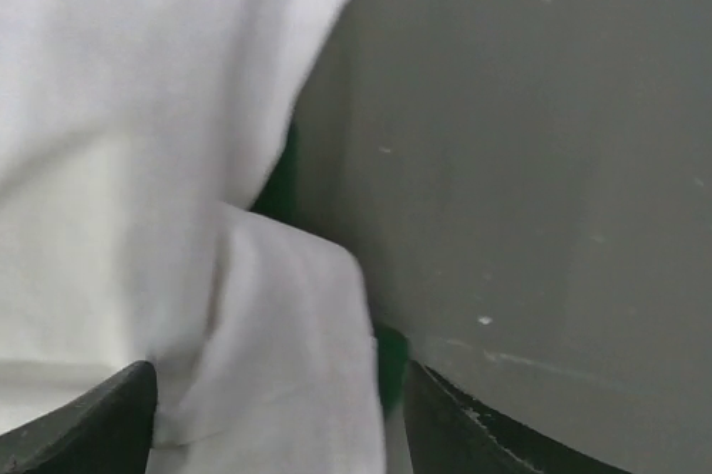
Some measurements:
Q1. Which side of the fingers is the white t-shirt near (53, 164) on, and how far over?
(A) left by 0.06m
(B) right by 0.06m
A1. (A) left by 0.06m

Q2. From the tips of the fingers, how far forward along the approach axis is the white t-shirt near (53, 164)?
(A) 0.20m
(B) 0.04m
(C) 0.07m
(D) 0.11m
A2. (B) 0.04m

